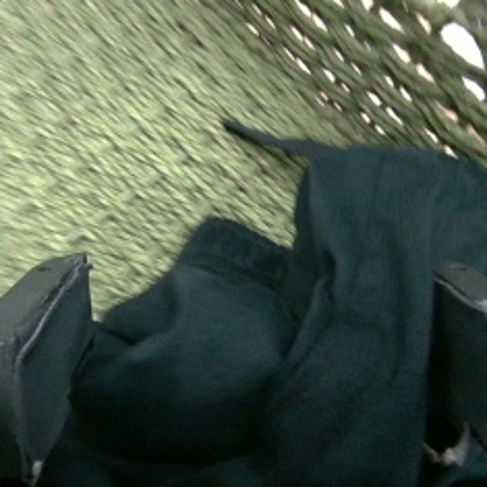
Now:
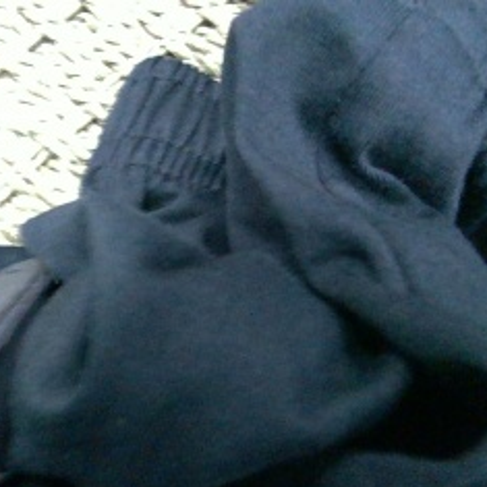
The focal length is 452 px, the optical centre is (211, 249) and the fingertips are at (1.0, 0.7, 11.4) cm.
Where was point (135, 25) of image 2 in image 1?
[194, 190]
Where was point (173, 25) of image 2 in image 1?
[217, 191]
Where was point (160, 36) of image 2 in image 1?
[210, 197]
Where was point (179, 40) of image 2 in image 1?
[222, 200]
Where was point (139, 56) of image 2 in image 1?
[198, 211]
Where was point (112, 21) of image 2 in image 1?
[180, 187]
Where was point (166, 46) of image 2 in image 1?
[214, 204]
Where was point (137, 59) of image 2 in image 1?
[197, 212]
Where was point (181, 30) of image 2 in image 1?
[223, 193]
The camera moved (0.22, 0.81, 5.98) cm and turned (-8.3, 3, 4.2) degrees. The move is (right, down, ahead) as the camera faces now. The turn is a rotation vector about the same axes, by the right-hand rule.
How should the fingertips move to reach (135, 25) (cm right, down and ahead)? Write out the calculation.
In image 1: (194, 190)
Lens distortion: small
Corrected for the turn = (194, 190) rotated by (8.3, -3, -4.2) degrees = (162, 124)
Disparity in y = 124 - 25 = 99 px
Pixels from centre = 124 - 249 = -125 px
Depth = (focal length * move down - pixels from centre * move ahead) / disparity = (452 * 0.81 - (-125) * 5.98) / 99 = (366.12 - (-747.5)) / 99 = 1113.62 / 99 = 11.2 cm
Right of the camera = (x - centre x) * depth / focal length = (135 - 211) * 11.2 / 452 = -1.9 cm
Down from the camera = (y - centre y) * depth / focal length = (25 - 249) * 11.2 / 452 = -5.6 cm
Offset = (right, down, depth) - fingertips = (-1.9, -5.6, 11.2) - (1.0, 0.7, 11.4) = (-2.9, -6.3, -0.2) cm
Would closing now pinch that exact spot? no
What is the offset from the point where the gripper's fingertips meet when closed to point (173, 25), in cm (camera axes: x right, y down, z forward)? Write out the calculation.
In image 1: (217, 191)
Lens distortion: small
Corrected for the turn = (217, 191) rotated by (8.3, -3, -4.2) degrees = (186, 123)
Disparity in y = 123 - 25 = 98 px
Pixels from centre = 123 - 249 = -126 px
Depth = (focal length * move down - pixels from centre * move ahead) / disparity = (452 * 0.81 - (-126) * 5.98) / 98 = (366.12 - (-753.48)) / 98 = 1119.6 / 98 = 11.4 cm
Right of the camera = (x - centre x) * depth / focal length = (173 - 211) * 11.4 / 452 = -1.0 cm
Down from the camera = (y - centre y) * depth / focal length = (25 - 249) * 11.4 / 452 = -5.6 cm
Offset = (right, down, depth) - fingertips = (-1.0, -5.6, 11.4) - (1.0, 0.7, 11.4) = (-2.0, -6.3, 0.0) cm
Would closing now pinch that exact spot? no
